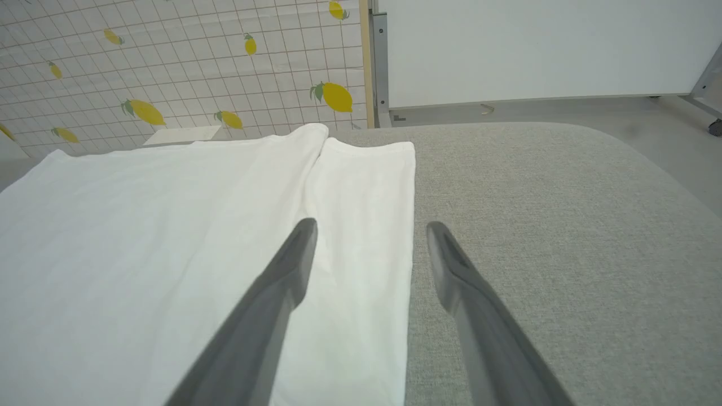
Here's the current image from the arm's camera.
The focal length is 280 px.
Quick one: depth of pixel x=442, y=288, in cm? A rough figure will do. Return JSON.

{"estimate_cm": 9}

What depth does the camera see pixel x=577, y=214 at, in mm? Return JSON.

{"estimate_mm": 207}

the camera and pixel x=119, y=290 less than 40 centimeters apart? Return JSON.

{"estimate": true}

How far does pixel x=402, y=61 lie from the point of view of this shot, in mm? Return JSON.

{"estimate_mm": 880}

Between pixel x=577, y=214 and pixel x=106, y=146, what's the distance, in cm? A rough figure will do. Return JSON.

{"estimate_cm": 126}

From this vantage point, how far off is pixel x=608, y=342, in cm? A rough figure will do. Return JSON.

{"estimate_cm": 14}

